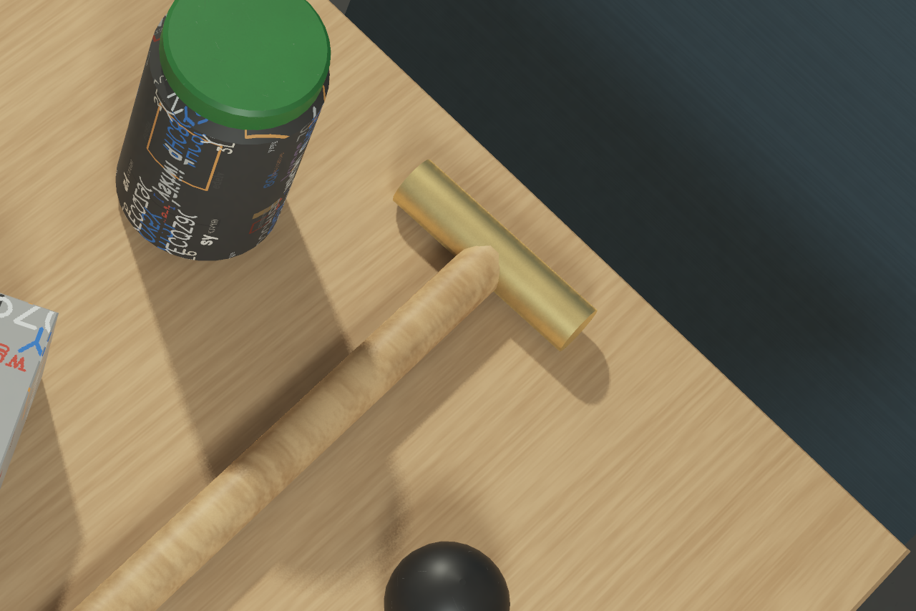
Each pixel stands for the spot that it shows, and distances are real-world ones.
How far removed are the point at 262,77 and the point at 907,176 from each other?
20.46 inches

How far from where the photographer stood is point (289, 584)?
1181 millimetres

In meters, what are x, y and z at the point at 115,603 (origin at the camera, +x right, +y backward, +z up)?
(-0.147, -1.129, -0.128)

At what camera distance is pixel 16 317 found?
1.133m

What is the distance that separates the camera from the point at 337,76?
1311 mm

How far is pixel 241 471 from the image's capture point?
117.3 centimetres

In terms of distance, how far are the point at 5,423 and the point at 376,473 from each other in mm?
189

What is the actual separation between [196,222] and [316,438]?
114mm

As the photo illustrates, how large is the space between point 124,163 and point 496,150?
614 mm

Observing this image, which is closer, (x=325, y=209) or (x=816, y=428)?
(x=325, y=209)

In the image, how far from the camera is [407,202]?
1268 millimetres

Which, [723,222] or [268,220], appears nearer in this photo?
[268,220]

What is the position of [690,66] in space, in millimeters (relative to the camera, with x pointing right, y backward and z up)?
(142, -1603, 146)

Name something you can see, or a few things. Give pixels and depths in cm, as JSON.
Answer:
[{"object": "hammer", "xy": [356, 383], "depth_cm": 120.6}]

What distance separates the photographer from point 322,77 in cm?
114.6

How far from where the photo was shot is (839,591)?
124.9 cm

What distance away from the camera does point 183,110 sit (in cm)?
114.0

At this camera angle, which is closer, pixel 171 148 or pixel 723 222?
pixel 171 148
